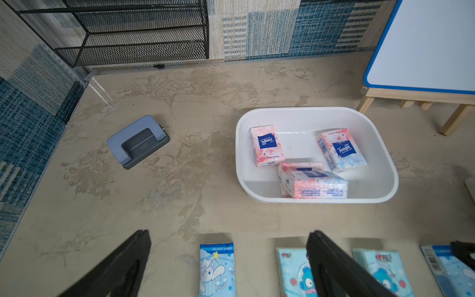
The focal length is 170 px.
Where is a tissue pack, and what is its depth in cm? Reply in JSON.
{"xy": [344, 156], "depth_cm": 29.9}
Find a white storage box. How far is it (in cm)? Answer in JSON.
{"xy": [300, 123], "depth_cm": 33.4}
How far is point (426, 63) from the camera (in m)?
0.263
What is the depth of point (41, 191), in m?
0.325
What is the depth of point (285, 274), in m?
0.227
